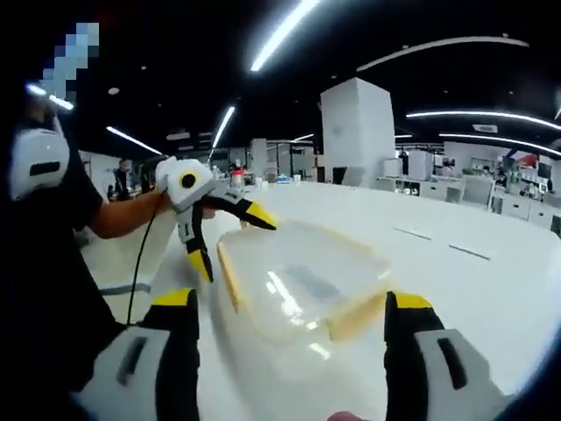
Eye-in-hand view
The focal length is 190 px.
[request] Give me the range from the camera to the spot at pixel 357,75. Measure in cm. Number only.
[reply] 251.8
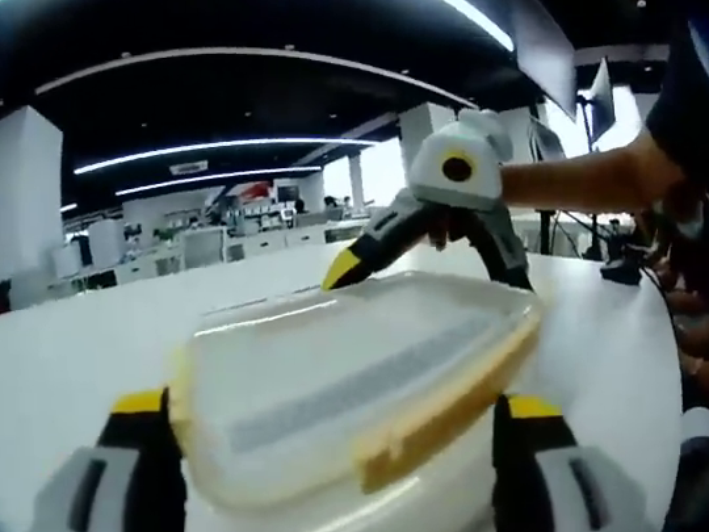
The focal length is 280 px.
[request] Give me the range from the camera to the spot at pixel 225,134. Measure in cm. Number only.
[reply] 396.5
